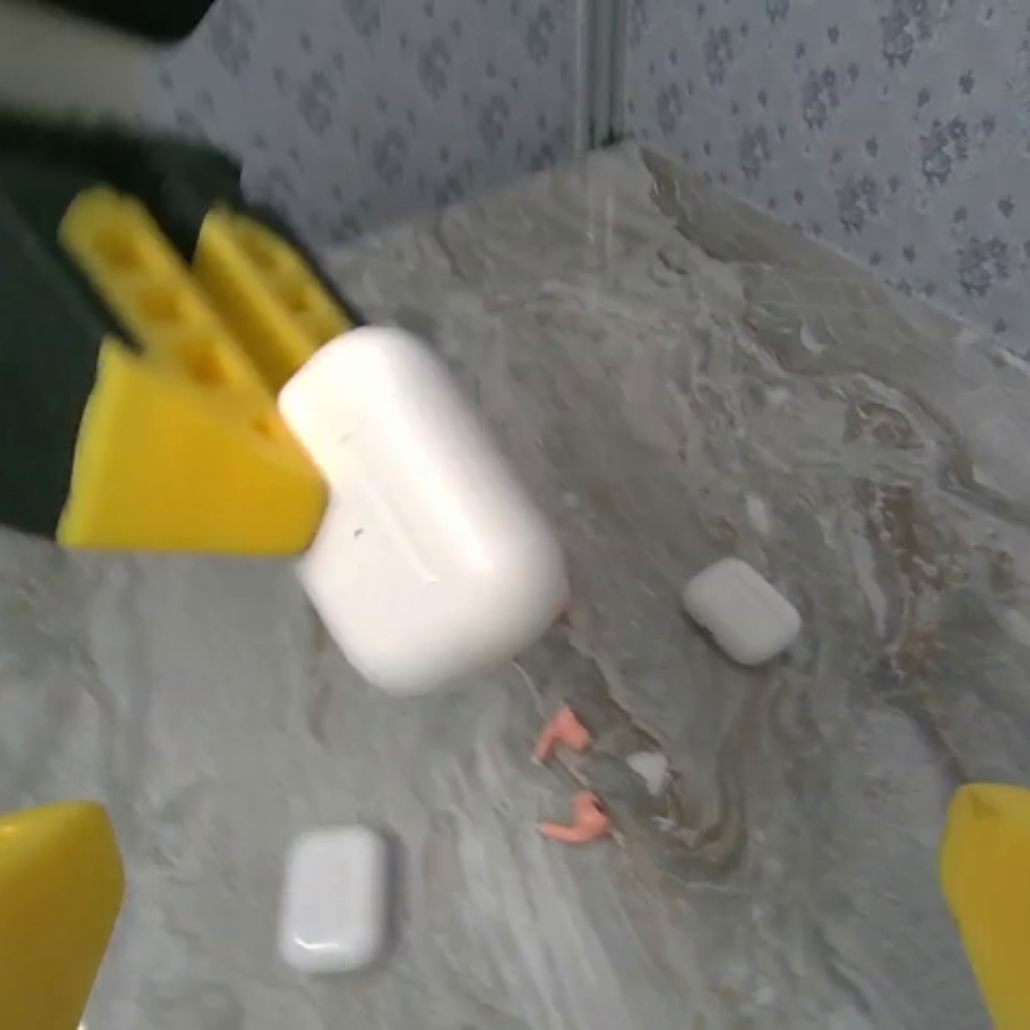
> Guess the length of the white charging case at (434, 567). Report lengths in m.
I'd say 0.057 m.
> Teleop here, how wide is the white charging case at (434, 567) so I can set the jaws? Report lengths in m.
It's about 0.041 m across.
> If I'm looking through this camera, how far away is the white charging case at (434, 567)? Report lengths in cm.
About 12.9 cm.
